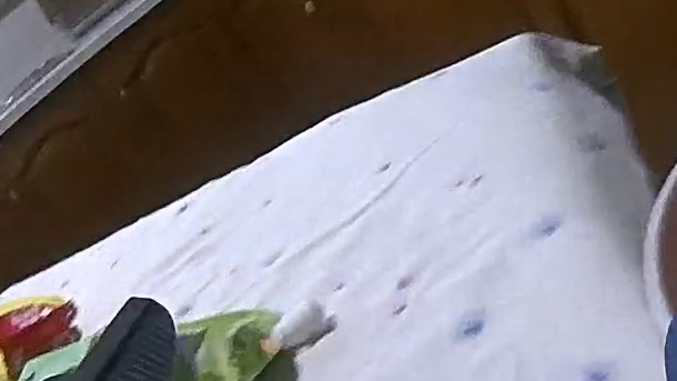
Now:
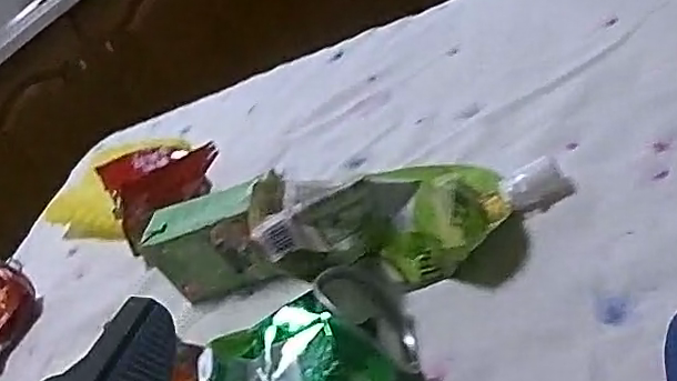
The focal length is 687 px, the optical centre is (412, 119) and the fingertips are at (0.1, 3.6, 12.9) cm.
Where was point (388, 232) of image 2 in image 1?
[192, 372]
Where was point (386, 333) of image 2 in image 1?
out of view
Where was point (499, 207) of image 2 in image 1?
[271, 346]
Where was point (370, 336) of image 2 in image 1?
out of view
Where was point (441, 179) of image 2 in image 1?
[236, 324]
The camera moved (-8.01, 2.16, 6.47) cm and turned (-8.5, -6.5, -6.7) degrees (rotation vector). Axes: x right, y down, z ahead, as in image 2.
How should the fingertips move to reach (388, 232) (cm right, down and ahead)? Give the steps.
In image 1: (192, 372)
Lens distortion: too large to triangulate
Depth by eye ~ 29.6 cm
Right of the camera = (x - centre x) * depth / focal length = (388 - 412) * 29.6 / 687 = -1.0 cm
Down from the camera = (y - centre y) * depth / focal length = (232 - 119) * 29.6 / 687 = 4.9 cm
Offset = (right, down, depth) - fingertips = (-1.0, 4.9, 29.6) - (0.1, 3.6, 12.9) = (-1.1, 1.3, 16.7) cm
Between the fingers? no
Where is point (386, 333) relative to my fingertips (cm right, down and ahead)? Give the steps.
In image 1: out of view, so can't triangulate
Depth by eye ~ 25.0 cm
Right of the camera ~ -1.0 cm
Down from the camera ~ 8.1 cm
Offset = (right, down, depth) - fingertips = (-1.0, 8.1, 25.0) - (0.1, 3.6, 12.9) = (-1.1, 4.5, 12.1) cm
Between the fingers? no
